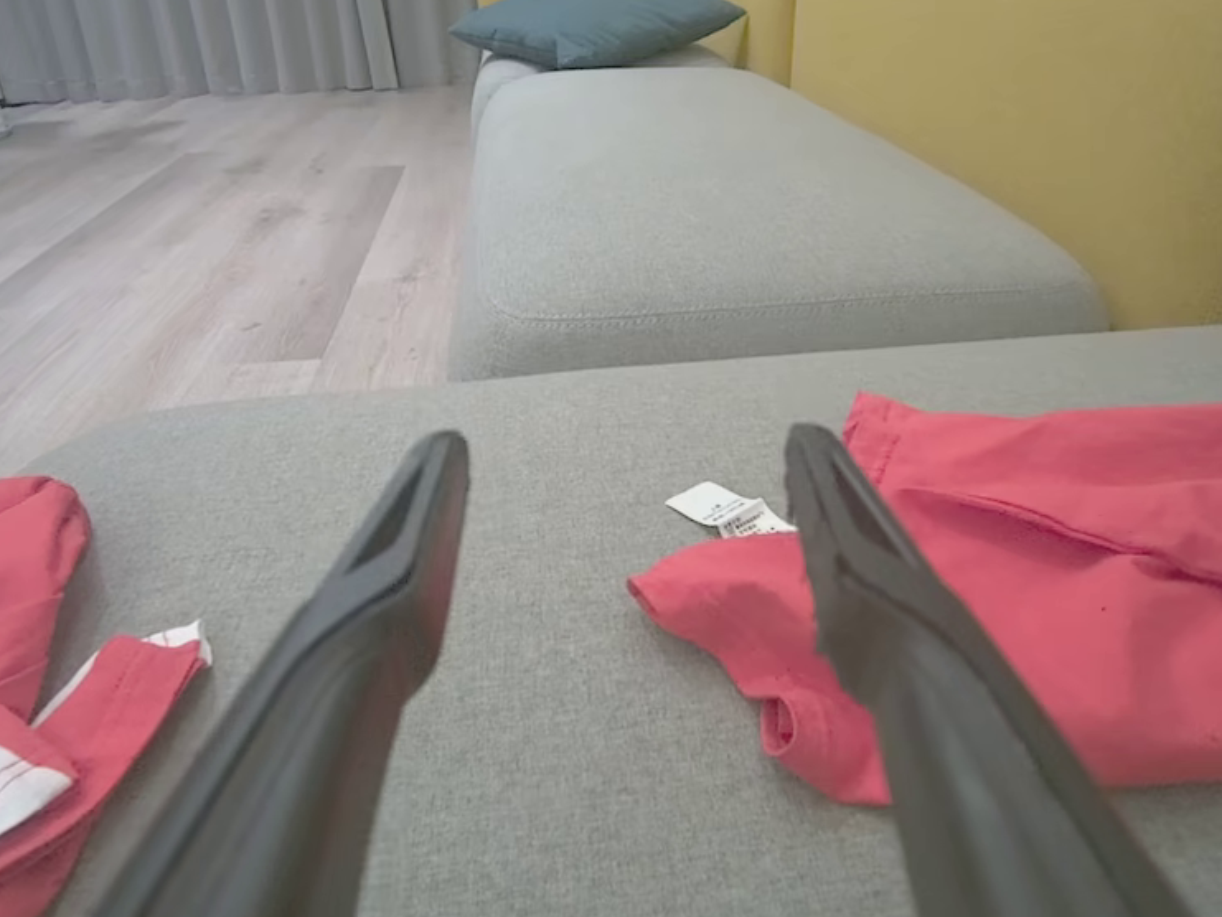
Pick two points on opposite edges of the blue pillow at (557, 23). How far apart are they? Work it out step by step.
Actual size ≈ 65.2 cm
Endpoints: (450, 29), (742, 15)
Size in the image = √((742 - 450)² + (29 - 15)²) = 292 px
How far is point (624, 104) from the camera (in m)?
1.200
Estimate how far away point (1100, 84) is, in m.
0.737
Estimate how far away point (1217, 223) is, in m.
0.634
